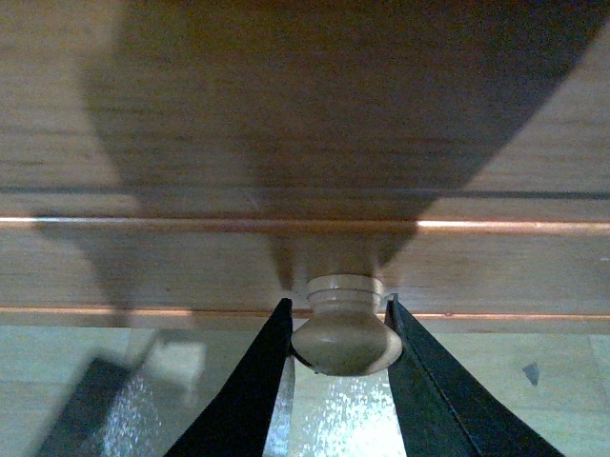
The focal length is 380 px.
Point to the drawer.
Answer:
(305, 143)

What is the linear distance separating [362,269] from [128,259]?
52 mm

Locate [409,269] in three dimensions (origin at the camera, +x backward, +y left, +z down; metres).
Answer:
(-0.086, -0.024, 0.008)

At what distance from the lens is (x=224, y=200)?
6.2 cm

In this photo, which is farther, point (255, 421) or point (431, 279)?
point (431, 279)

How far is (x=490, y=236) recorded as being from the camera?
0.226 feet

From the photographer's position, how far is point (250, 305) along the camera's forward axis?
4.77 inches

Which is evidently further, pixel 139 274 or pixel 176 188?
pixel 139 274

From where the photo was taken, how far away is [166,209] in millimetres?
66

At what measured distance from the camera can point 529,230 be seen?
0.222ft

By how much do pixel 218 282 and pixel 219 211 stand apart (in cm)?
3.7

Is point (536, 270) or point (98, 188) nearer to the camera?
point (98, 188)

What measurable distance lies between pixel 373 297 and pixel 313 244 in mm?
24

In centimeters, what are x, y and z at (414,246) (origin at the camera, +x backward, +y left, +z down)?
(-7.4, -2.1, 0.2)

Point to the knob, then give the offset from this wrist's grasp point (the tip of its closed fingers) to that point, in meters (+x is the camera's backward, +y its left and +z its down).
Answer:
(344,339), offset (0.024, 0.001, 0.000)

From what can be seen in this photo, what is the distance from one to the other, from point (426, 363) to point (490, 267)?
1.05 inches

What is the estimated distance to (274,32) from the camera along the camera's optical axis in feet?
0.118

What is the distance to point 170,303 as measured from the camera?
12.5 centimetres

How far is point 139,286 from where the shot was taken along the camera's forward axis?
4.10 inches
